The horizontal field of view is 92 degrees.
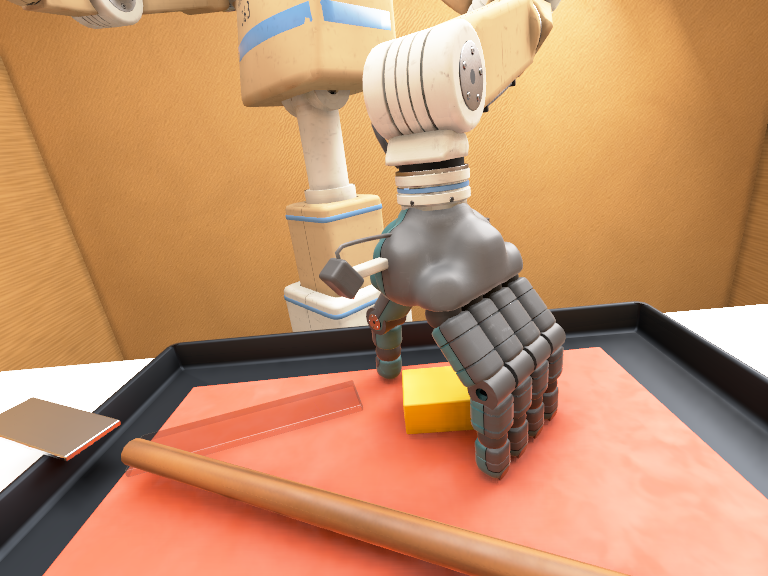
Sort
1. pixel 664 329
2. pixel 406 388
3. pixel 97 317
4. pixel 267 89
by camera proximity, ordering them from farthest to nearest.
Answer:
pixel 97 317 → pixel 267 89 → pixel 664 329 → pixel 406 388

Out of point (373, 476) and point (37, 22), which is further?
point (37, 22)

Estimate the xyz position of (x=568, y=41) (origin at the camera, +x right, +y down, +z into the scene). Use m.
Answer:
(0.798, -1.067, 1.616)

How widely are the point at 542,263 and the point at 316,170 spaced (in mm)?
1483

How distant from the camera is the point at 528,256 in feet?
6.404

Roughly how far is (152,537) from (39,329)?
6.778ft

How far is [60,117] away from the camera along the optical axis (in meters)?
1.780

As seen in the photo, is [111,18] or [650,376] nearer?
[650,376]

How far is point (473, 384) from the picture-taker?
0.263 meters

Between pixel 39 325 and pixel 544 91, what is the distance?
2574 millimetres

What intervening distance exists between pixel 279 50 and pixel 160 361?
59.8 cm

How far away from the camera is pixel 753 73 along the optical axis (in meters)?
1.638

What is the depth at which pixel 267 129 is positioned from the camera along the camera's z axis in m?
1.773

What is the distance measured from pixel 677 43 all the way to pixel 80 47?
8.618 ft

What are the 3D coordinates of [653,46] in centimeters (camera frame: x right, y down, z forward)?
(116.5, -104.4, 161.3)

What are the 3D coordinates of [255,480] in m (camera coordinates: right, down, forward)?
(-0.093, 0.140, 0.271)

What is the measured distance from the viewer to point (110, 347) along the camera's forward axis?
7.059 feet

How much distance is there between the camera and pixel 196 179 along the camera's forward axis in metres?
1.863

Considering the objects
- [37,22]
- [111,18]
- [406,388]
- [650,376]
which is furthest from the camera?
[37,22]

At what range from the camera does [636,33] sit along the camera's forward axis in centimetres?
159.9

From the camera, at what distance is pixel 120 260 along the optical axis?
6.638 feet

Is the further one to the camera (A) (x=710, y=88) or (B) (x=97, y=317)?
(B) (x=97, y=317)

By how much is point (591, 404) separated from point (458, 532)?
0.672 feet
